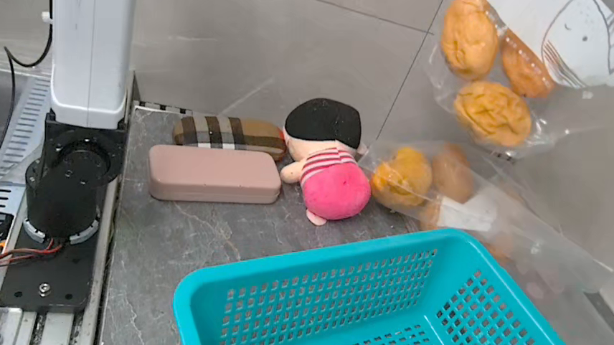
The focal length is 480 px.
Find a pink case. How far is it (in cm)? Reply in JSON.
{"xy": [191, 173], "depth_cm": 58.5}
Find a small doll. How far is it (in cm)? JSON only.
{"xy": [320, 122], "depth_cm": 67.4}
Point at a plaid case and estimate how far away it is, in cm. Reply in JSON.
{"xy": [206, 131], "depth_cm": 64.0}
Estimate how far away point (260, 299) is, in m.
0.430
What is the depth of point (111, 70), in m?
0.376
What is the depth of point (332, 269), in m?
0.461
